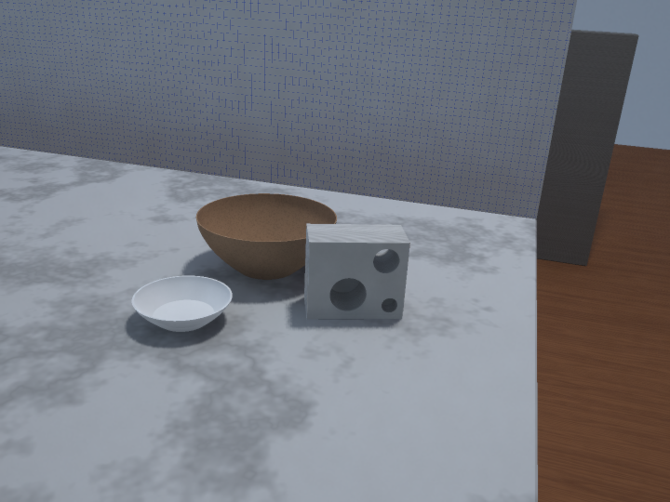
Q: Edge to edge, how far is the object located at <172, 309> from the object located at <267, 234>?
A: 0.030 metres
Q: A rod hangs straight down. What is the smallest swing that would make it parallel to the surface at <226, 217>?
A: 29°
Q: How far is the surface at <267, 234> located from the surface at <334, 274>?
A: 0.174 metres
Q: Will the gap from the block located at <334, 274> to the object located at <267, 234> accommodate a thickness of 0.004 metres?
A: Yep
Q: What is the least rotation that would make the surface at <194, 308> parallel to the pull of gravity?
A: 90°
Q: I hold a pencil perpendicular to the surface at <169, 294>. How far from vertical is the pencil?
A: 45°
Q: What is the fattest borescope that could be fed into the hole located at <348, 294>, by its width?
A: 0.033 metres
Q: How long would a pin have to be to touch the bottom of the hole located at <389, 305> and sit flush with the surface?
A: 0.015 metres
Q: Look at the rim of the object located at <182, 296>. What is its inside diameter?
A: 0.082 metres
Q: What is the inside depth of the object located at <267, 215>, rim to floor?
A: 0.056 metres
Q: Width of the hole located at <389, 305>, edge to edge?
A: 0.015 metres
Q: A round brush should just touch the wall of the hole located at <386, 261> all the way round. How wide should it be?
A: 0.023 metres
